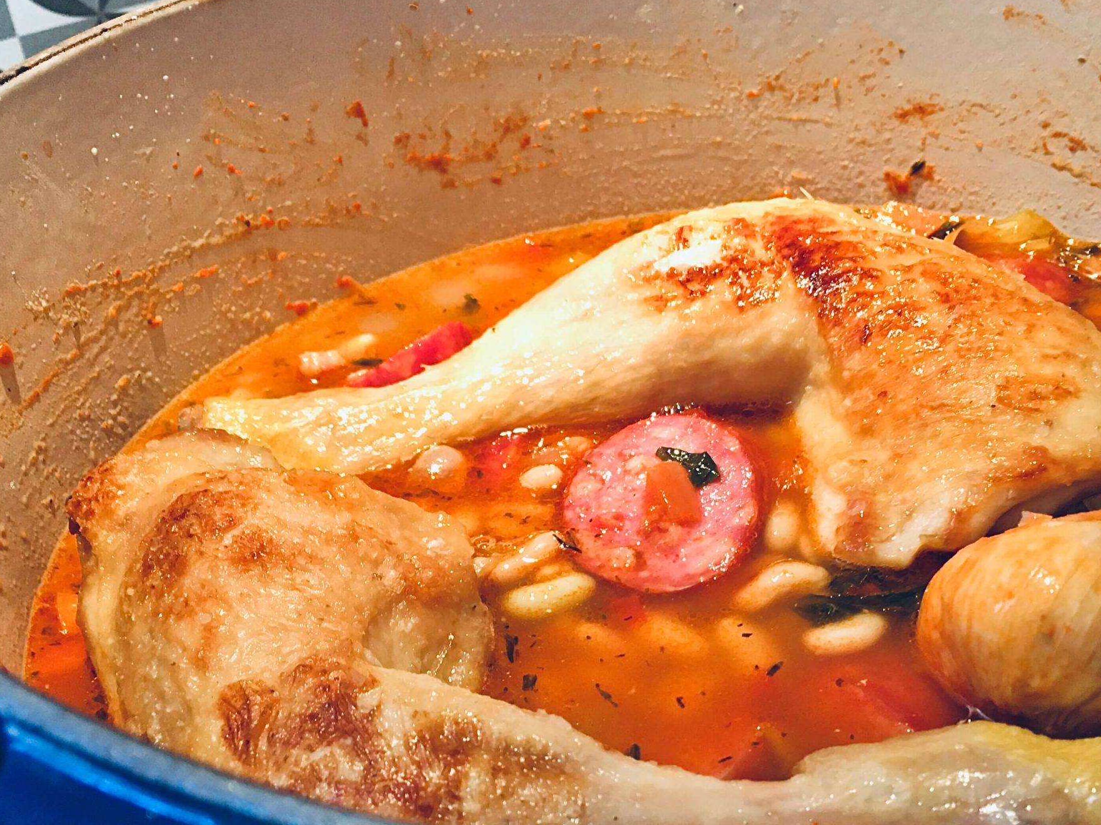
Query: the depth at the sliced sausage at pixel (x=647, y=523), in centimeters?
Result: 38.3 centimeters
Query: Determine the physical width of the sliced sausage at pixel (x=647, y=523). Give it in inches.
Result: 1.6 inches
